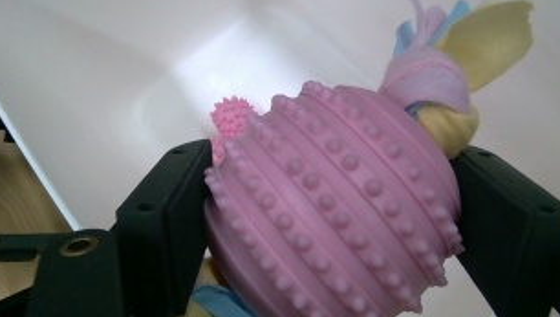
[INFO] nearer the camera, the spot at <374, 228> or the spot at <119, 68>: The spot at <374, 228>.
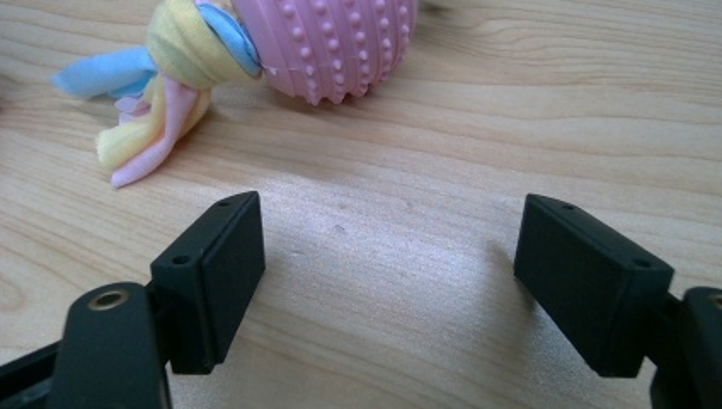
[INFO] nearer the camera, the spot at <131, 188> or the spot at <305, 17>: The spot at <305, 17>.
